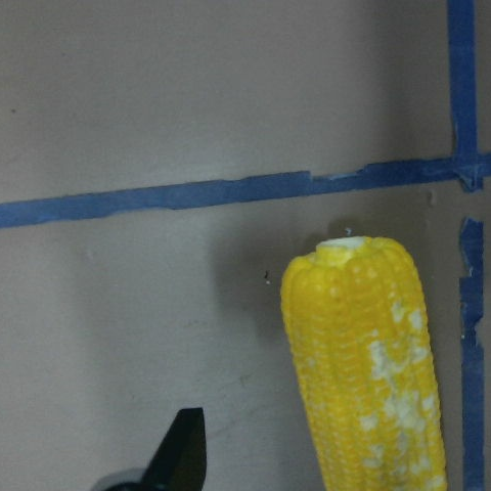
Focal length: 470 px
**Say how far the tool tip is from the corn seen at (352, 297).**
41mm

